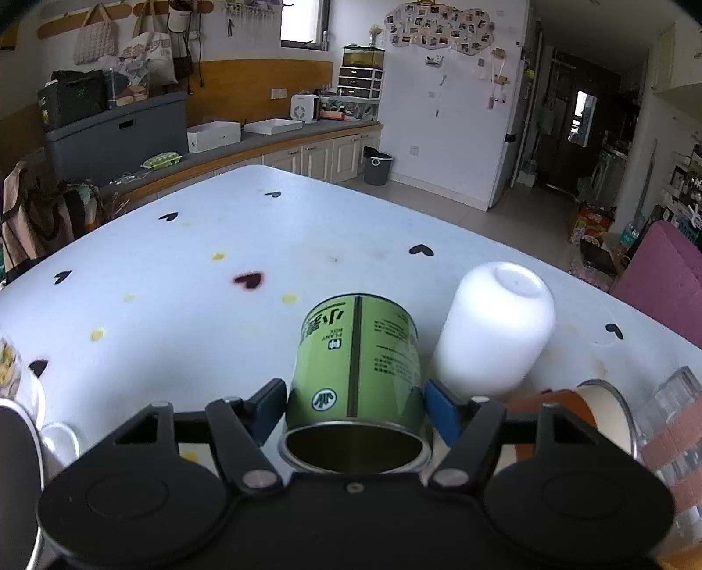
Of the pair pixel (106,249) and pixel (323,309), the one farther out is pixel (106,249).
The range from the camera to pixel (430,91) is 211.0 cm.
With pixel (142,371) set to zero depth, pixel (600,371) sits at 3.6 cm.
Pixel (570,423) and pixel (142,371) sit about 25.5 cm from each other.
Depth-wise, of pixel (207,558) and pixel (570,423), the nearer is pixel (207,558).
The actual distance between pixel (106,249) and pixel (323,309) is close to 35.0 cm.
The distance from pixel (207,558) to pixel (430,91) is 274.0 cm.
